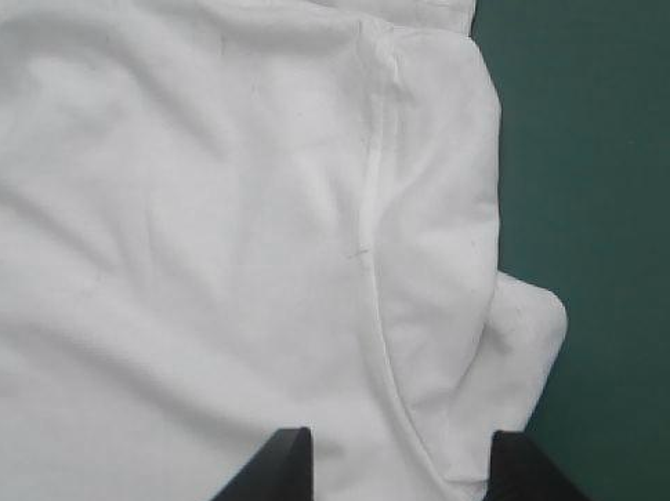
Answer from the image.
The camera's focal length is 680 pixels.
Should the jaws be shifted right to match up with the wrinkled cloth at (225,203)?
no
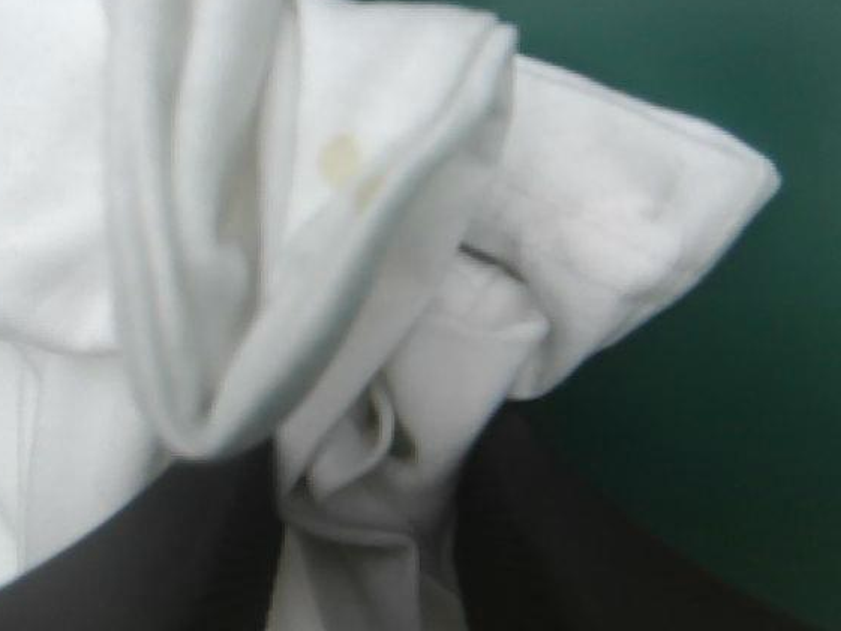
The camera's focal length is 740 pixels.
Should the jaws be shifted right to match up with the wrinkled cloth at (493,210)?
yes
